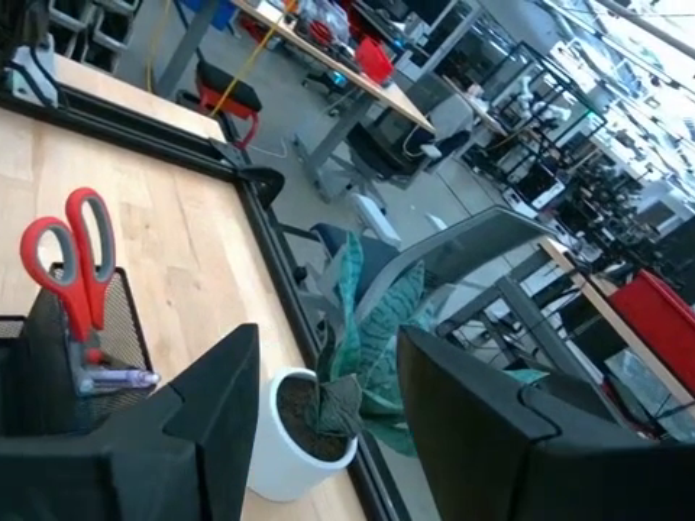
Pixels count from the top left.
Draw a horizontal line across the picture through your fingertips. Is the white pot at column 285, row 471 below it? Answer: Yes.
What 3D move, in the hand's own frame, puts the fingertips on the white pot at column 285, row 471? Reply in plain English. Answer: Looks like 0.006 m to the left, 0.241 m down and 0.204 m forward.
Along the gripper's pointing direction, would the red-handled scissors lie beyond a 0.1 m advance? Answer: Yes.
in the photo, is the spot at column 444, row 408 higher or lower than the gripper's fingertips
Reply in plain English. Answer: In the photo, the spot at column 444, row 408 appears lower than the gripper's fingertips.
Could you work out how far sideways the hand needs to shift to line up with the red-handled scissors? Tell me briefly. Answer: For the red-handled scissors: 0.143 m to the left.
